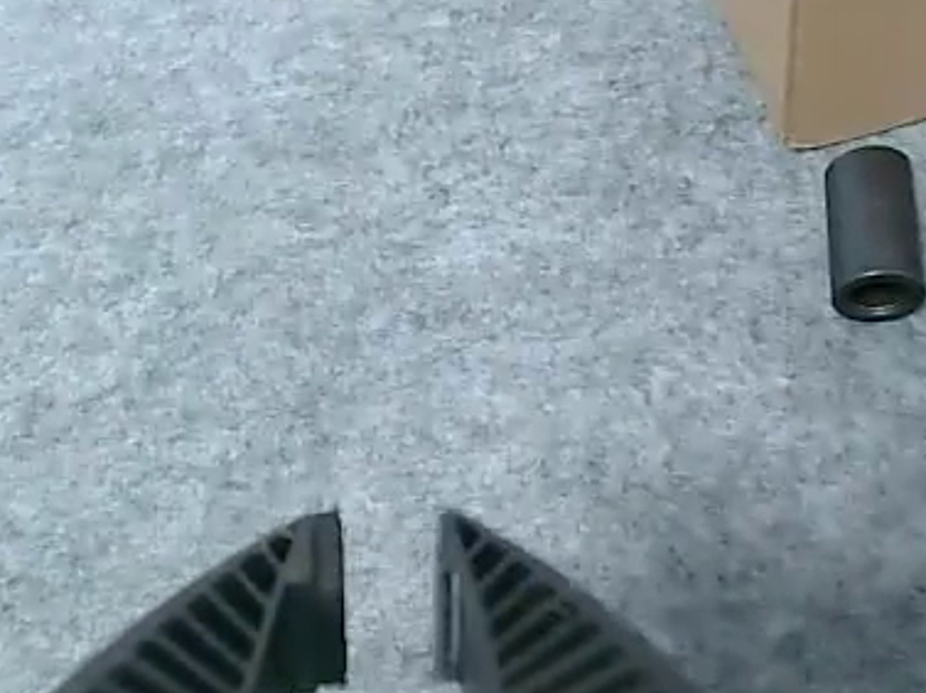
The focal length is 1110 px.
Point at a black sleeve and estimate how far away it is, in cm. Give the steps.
Position in the image: (873, 232)
Opposite edges: (869, 145), (879, 320)
Size in the image = sqrt((879 - 869)**2 + (320 - 145)**2) = 175 px
True size ~ 3.8 cm
Distance from the camera = focal length * true size / size in the image = 1110 * 3.8 / 175 = 24.1 cm
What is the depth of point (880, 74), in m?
0.246
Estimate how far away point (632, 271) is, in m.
0.257
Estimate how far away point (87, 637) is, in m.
0.240
